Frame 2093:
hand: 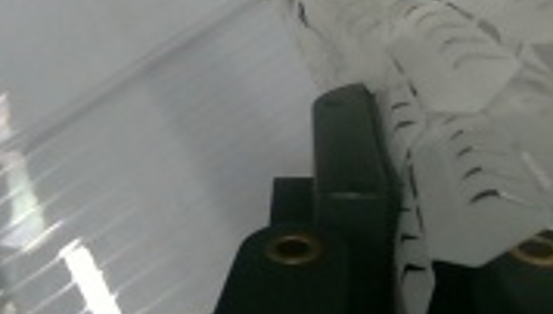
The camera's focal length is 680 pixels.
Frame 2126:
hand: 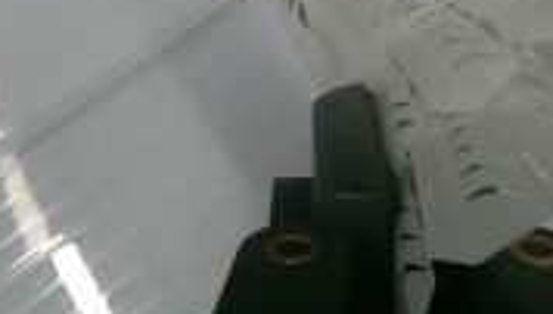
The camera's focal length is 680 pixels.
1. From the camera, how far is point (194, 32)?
8.6 inches.
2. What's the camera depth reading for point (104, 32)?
8.9 inches.
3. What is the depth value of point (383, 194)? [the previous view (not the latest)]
3.2 inches.
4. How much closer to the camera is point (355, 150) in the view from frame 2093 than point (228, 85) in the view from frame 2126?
4.7 inches.
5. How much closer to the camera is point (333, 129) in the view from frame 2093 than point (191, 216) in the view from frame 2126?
4.0 inches.
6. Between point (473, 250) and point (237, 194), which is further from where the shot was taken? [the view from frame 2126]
Point (237, 194).
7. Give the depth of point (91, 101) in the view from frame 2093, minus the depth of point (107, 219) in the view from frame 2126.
1.9 inches.
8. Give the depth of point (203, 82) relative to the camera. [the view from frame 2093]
9.5 inches.
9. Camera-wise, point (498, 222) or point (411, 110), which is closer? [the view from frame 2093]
Point (498, 222).
